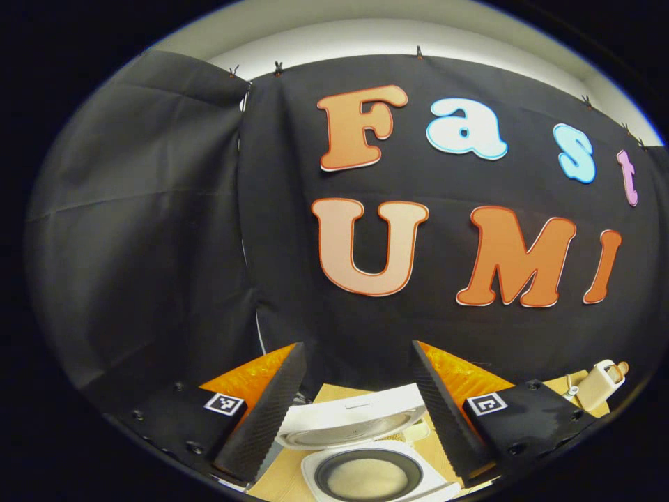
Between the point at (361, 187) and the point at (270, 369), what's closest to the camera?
the point at (270, 369)
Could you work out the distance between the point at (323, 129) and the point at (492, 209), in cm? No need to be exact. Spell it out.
fifty-two centimetres
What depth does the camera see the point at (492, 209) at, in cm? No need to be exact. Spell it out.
forty-four centimetres
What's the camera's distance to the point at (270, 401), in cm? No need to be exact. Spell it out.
eight centimetres
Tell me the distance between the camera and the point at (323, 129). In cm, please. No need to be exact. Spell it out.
fifty-five centimetres
